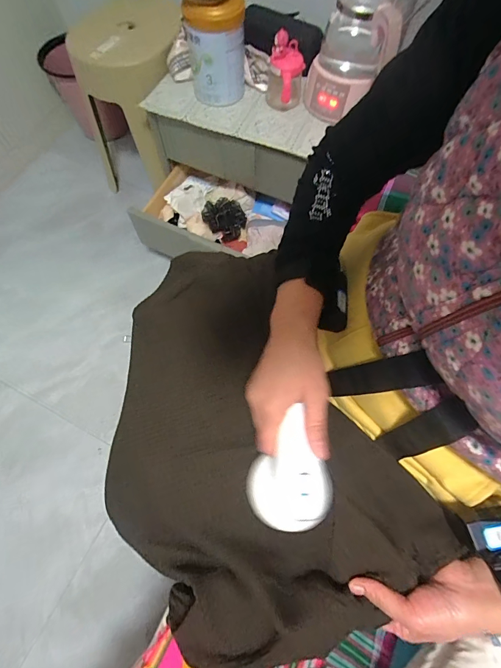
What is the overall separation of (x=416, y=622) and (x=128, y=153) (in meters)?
1.59

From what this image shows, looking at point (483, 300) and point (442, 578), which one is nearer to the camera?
point (483, 300)

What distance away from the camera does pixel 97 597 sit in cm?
85.6

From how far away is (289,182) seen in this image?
0.88m

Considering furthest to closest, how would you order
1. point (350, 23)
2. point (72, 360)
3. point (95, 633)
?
point (72, 360)
point (95, 633)
point (350, 23)

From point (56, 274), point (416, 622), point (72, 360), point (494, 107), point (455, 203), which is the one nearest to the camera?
point (494, 107)

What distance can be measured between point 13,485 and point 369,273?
1.08 metres

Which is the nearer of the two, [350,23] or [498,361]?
[498,361]

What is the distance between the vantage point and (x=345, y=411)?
0.41 m

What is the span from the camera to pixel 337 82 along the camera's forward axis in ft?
2.28

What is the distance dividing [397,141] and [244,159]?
60.0 centimetres

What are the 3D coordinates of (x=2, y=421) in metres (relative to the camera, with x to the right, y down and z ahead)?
(-0.728, 0.254, 1.028)

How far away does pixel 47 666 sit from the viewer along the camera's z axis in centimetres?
83.1

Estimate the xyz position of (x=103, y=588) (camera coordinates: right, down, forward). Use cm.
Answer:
(-35.0, 60.2, 86.0)

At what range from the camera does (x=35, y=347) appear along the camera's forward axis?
1101 millimetres

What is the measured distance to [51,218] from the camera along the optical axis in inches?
52.11

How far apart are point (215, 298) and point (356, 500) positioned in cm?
28.7

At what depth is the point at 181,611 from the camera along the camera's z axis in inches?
15.42

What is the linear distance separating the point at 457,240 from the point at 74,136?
1.68 meters

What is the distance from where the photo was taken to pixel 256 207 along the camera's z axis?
1.04m

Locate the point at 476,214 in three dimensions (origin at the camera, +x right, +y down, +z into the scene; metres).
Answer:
(0.139, -0.074, 0.209)

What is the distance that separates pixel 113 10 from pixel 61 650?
1.50 meters

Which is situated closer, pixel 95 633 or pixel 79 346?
pixel 95 633
